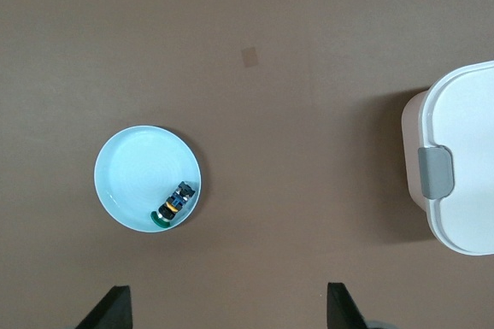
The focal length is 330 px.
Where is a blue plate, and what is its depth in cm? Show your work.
Position in the image: (142, 164)
Edge pixels: (94, 179), (200, 179)
Span in the image = 200 − 94 = 106 px
Physical span ≈ 18.6 cm
Depth = focal length × physical span / span in the image = 330 × 18.6 / 106 = 57.9 cm
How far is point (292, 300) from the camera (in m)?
0.599
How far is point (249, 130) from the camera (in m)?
0.559
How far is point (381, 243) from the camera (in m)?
0.574
